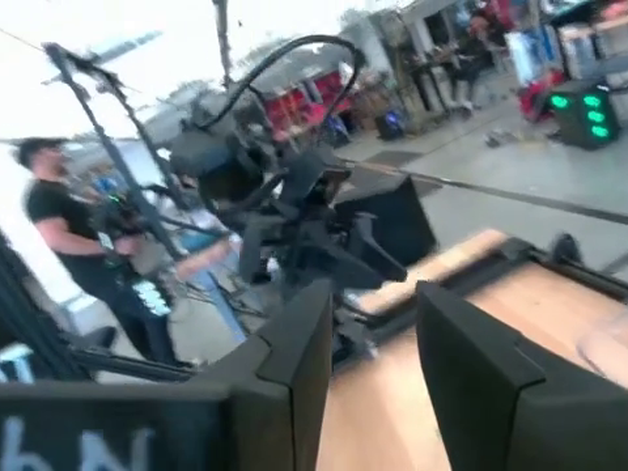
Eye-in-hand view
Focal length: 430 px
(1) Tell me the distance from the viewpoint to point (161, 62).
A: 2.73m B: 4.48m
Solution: B: 4.48m
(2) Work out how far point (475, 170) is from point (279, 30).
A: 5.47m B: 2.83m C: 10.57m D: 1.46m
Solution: B: 2.83m
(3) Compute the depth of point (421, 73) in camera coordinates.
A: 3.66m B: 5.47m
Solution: B: 5.47m
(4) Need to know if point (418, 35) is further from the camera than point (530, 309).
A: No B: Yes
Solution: B: Yes
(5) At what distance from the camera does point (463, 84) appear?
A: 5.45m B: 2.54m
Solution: A: 5.45m
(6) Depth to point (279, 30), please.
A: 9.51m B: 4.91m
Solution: B: 4.91m
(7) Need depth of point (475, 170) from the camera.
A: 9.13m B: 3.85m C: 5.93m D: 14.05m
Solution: B: 3.85m
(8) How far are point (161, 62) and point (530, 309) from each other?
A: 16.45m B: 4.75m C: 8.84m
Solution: B: 4.75m
